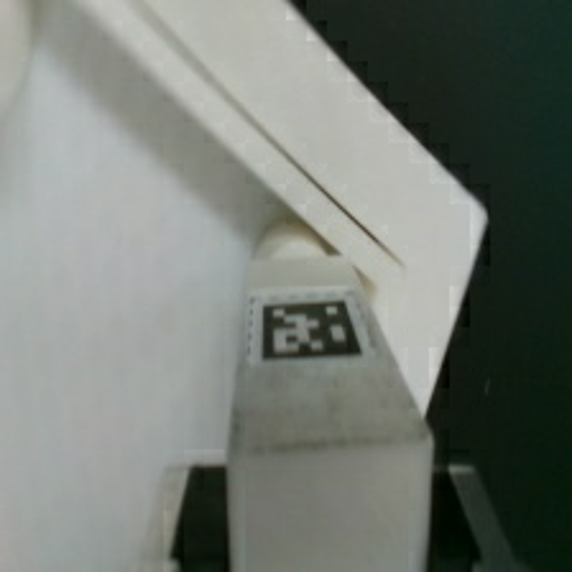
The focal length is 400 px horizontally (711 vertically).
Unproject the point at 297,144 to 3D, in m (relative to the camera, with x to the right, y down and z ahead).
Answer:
(0.002, -0.023, 0.122)

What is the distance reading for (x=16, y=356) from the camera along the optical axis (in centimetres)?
14.5

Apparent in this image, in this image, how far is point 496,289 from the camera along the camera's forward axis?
16.5cm

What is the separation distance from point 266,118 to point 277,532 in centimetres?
7.6

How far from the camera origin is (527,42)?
0.507 feet

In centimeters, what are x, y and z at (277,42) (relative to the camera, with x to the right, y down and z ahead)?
(-0.4, -3.9, 11.8)

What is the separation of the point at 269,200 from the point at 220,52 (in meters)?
0.039

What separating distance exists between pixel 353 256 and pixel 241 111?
4.3 cm

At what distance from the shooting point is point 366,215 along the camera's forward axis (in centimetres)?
12.7

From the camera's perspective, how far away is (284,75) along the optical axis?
119 mm

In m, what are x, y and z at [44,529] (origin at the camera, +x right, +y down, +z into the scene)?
(-0.093, 0.053, 0.153)

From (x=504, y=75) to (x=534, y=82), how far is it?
1.3 cm

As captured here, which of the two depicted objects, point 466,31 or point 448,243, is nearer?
point 448,243

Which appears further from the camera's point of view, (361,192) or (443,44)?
(443,44)

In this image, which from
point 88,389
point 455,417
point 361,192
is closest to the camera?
point 361,192

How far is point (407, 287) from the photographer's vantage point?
13.1 cm

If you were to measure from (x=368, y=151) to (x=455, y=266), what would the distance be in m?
0.036

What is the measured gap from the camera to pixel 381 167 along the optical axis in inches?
4.95

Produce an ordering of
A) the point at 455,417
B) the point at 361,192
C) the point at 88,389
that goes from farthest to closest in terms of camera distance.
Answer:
the point at 455,417, the point at 88,389, the point at 361,192

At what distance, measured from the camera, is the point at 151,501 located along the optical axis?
0.157m

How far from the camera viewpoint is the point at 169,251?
146 mm

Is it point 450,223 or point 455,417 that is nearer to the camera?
point 450,223

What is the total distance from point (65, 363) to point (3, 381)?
22 mm
